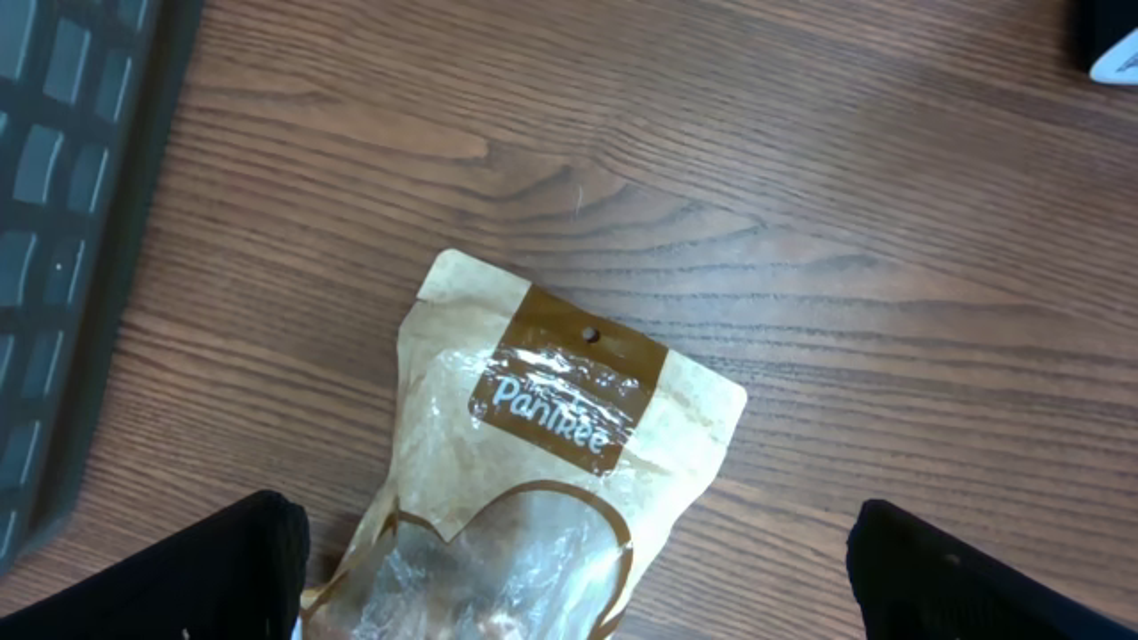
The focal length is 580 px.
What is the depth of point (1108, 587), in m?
0.268
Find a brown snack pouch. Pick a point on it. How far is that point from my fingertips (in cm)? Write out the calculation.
Where the fingertips would meet: pixel (565, 525), depth ≈ 9.5 cm
Brown snack pouch: pixel (566, 424), depth ≈ 25.0 cm
Ahead = object depth - fingertip depth = 25.0 - 9.5 = 15.5 cm
Right of the fingertips ≈ -0.1 cm
Down from the fingertips ≈ 1.1 cm
Total distance = sqrt(ahead^2 + right^2 + down^2) = sqrt(15.5^2 + (-0.1)^2 + 1.1^2) = 15.5 cm
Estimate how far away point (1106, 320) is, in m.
0.266
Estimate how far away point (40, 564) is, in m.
0.271
